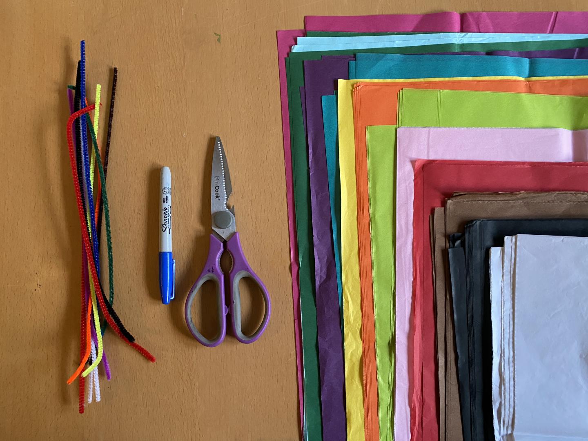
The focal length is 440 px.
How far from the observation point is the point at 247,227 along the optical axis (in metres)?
0.56

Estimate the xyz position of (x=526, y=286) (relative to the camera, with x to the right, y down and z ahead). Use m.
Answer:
(0.27, 0.08, 0.51)

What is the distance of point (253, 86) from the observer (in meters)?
0.58

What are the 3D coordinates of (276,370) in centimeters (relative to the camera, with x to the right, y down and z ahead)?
(-2, 19, 55)

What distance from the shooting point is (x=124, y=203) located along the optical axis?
1.86 feet

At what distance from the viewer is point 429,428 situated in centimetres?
53

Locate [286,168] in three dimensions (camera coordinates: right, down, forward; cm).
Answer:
(-1, -7, 57)

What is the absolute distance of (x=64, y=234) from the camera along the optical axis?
22.4 inches

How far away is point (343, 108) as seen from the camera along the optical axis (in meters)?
0.56

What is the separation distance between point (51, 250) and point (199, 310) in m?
0.21

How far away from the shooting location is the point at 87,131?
57cm

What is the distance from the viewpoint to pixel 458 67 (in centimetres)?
56

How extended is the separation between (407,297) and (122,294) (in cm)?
36

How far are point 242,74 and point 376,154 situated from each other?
0.67 feet

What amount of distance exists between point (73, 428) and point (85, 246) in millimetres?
233

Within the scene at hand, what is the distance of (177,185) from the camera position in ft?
1.86

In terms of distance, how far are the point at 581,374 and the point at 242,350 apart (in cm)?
39

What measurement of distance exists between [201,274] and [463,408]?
348 mm
